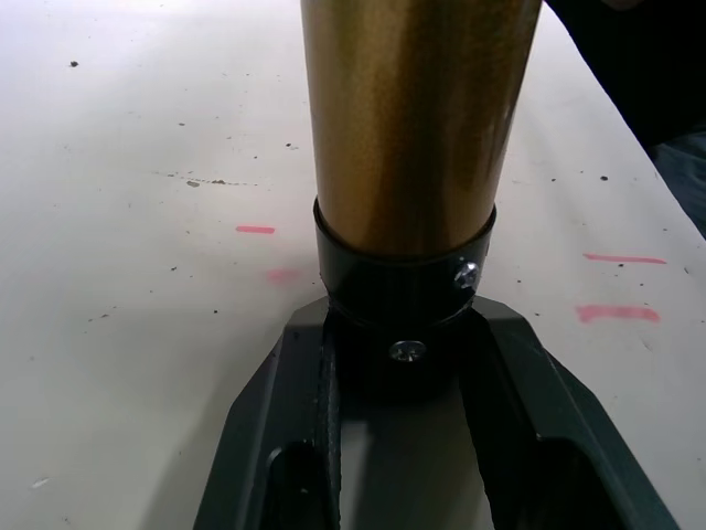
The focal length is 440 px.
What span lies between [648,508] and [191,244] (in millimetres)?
109

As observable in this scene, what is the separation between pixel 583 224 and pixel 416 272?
89mm

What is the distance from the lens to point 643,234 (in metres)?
0.127

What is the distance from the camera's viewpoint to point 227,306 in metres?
0.102

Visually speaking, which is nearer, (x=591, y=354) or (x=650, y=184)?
(x=591, y=354)

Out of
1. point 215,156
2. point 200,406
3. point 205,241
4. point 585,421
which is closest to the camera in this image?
point 585,421

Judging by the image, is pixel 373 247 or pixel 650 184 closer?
pixel 373 247

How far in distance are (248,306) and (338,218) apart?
0.047 m

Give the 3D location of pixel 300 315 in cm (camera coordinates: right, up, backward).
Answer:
(-1.0, -0.9, -8.2)

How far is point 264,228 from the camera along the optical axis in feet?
0.400

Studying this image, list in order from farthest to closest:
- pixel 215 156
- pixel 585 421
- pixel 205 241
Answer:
pixel 215 156 → pixel 205 241 → pixel 585 421

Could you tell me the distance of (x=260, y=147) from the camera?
0.486ft

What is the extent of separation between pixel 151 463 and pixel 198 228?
6.4 centimetres

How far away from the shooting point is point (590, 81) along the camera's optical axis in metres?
0.199

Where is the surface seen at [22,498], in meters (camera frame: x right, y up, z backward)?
(-0.058, -0.041, -0.075)

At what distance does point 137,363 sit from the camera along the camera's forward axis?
93 mm

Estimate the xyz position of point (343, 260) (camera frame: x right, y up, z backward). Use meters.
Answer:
(-0.001, 0.001, -0.067)

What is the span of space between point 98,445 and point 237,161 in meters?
0.093

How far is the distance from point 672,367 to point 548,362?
0.053 metres

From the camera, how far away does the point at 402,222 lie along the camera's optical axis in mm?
60

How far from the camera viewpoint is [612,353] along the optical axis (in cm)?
9.8

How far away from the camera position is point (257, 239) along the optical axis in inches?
4.67

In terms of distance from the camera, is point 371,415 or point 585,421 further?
point 371,415
